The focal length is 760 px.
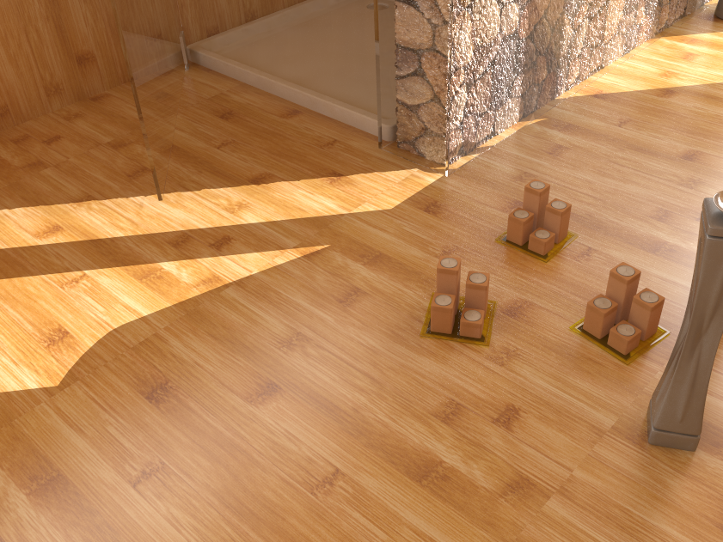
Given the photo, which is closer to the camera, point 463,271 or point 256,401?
point 256,401

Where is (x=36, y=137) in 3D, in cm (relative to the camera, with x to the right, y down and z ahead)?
(-100, -41, 234)

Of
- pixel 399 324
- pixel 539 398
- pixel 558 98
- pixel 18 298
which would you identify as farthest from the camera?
pixel 558 98

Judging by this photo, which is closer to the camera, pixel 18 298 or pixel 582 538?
pixel 582 538

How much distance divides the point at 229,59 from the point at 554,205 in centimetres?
138

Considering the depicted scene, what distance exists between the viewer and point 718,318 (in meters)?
1.15

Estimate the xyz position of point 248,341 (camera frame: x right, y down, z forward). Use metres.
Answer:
(-0.23, 0.15, 1.58)

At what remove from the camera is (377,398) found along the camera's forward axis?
1436 millimetres

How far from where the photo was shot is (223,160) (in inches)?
85.6

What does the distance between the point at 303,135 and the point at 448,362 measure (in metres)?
1.03

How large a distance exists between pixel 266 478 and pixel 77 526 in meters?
0.31

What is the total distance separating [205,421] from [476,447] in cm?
50

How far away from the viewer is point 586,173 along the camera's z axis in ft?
6.66

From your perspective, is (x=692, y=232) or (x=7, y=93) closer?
(x=692, y=232)

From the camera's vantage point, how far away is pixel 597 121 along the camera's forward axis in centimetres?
226

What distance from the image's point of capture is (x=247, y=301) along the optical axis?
1676 millimetres

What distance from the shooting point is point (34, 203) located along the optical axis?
2037 mm

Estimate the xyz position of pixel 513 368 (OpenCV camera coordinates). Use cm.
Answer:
(29, 19, 148)

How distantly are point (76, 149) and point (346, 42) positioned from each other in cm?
107

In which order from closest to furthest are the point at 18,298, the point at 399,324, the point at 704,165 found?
the point at 399,324 < the point at 18,298 < the point at 704,165

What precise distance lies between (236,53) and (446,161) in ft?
3.67

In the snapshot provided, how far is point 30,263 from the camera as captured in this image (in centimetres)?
182

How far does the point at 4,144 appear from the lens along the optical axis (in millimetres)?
2309
